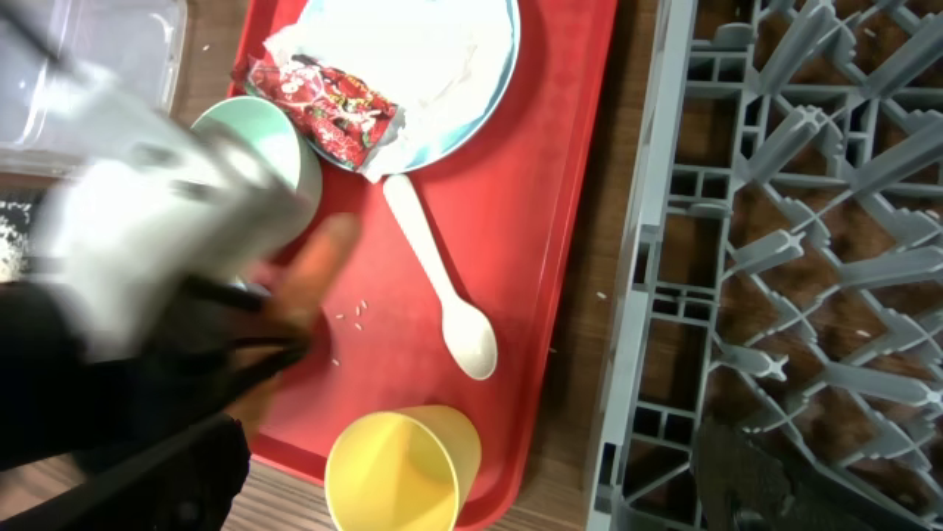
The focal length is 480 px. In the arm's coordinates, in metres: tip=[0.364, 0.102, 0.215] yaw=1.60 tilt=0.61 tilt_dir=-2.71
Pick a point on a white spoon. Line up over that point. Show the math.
White spoon: pixel (466, 326)
Spot straight below the gripper: (560, 361)
Error right in the picture ≈ -0.060 m
Error up in the picture ≈ 0.022 m
Picture right, in the arm's axes = (cos(yaw), sin(yaw)) = (cos(1.60), sin(1.60)) = (-0.029, 1.000)
Picture up, in the arm's axes = (-sin(yaw), cos(yaw)) = (-1.000, -0.029)
Move = error right * picture right + error up * picture up = -0.060 * (-0.029, 1.000) + 0.022 * (-1.000, -0.029) = (-0.020, -0.061) m
New position = tip + move = (0.364, 0.102) + (-0.020, -0.061) = (0.344, 0.041) m
Distance to move = sqrt((-0.020)^2 + (-0.061)^2) = 0.064 m
Already lined up (within 0.02 m)? 0.064 >= 0.02, so no
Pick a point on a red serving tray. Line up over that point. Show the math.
Red serving tray: pixel (498, 191)
Spot straight below the gripper: (560, 361)
Error right in the picture ≈ -0.040 m
Error up in the picture ≈ 0.115 m
Picture right, in the arm's axes = (cos(yaw), sin(yaw)) = (cos(1.60), sin(1.60)) = (-0.029, 1.000)
Picture up, in the arm's axes = (-sin(yaw), cos(yaw)) = (-1.000, -0.029)
Move = error right * picture right + error up * picture up = -0.040 * (-0.029, 1.000) + 0.115 * (-1.000, -0.029) = (-0.114, -0.043) m
New position = tip + move = (0.364, 0.102) + (-0.114, -0.043) = (0.250, 0.059) m
Distance to move = sqrt((-0.114)^2 + (-0.043)^2) = 0.122 m
Already lined up (within 0.02 m)? 0.122 >= 0.02, so no
